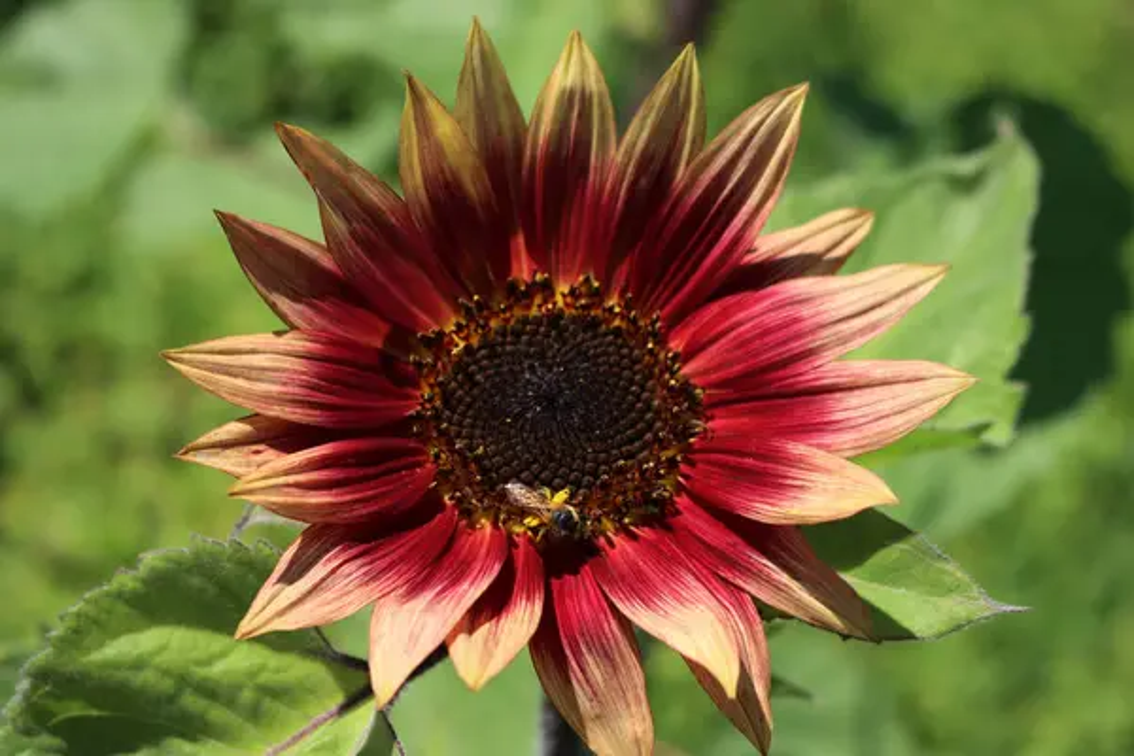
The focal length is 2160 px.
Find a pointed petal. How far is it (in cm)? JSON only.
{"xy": [796, 324], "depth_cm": 34.7}
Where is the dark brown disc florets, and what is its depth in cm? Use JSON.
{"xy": [554, 412], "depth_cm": 37.4}
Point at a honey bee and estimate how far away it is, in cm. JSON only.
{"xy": [547, 509], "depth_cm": 35.4}
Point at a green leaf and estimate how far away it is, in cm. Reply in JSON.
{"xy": [976, 276], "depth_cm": 40.0}
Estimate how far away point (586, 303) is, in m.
0.381
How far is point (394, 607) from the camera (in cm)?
32.0
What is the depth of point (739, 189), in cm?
34.8
